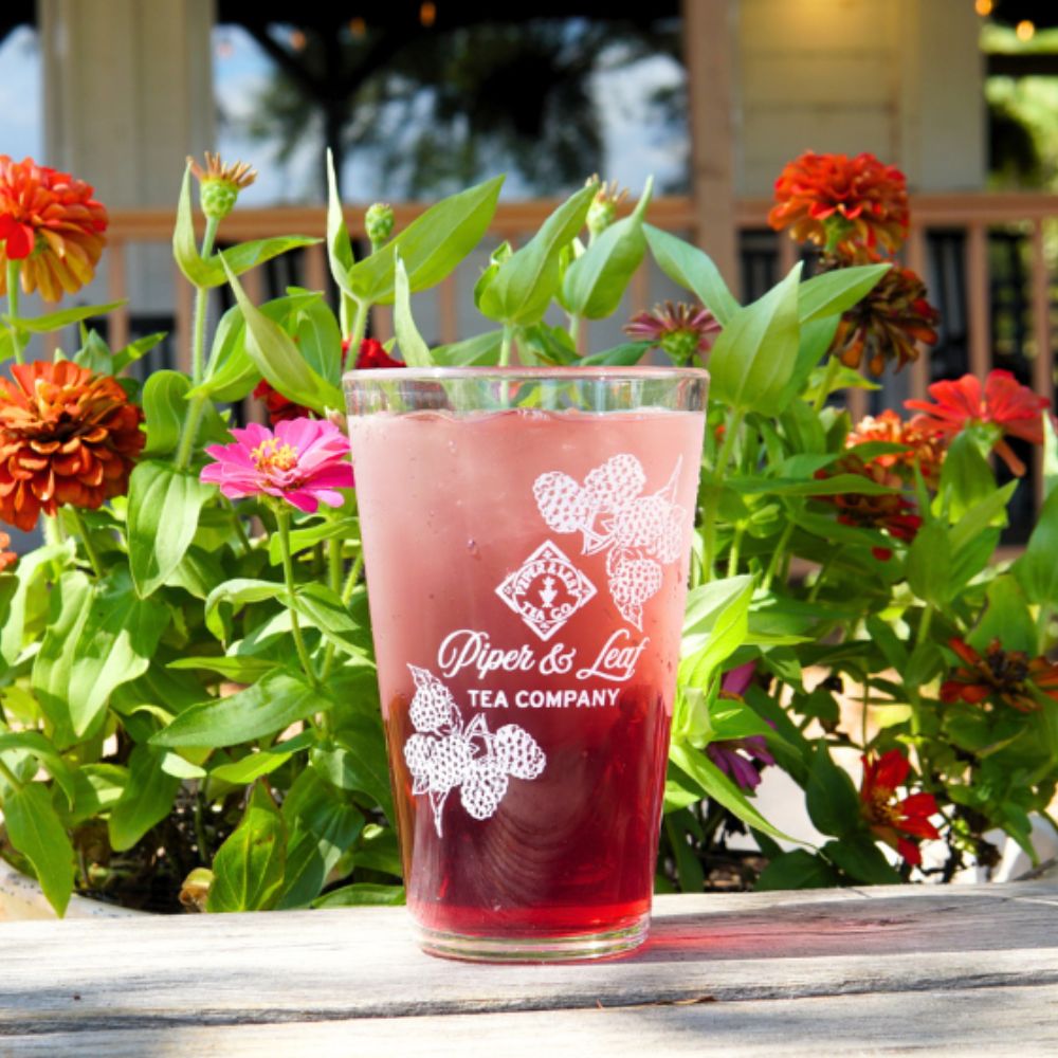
Operator: In this picture, how far from the camera is the glass rim? Answer in a sentence.
Robot: Seen from the camera, the glass rim lies at a depth of 0.625 m.
Operator: Find the depth of the plant stem at pixel [290, 594]. Answer in a sentence.
Robot: Looking through the camera, the plant stem at pixel [290, 594] is about 0.801 m away.
Operator: What's the camera's distance to the pink beverage? Tell me briefly.
Robot: The depth of the pink beverage is 0.627 m.
Operator: Straight-line distance, the glass base at pixel [535, 944] to the green leaf at pixel [243, 713]? Answer in a sentence.
Robot: In the real scene, the glass base at pixel [535, 944] and the green leaf at pixel [243, 713] are separated by 0.213 m, point to point.
Operator: Note to self: check how much farther the green leaf at pixel [243, 713] is from the camera than the glass base at pixel [535, 944]. Answer in a sentence.
Robot: From the camera, the green leaf at pixel [243, 713] is more distant than the glass base at pixel [535, 944] by 0.186 m.
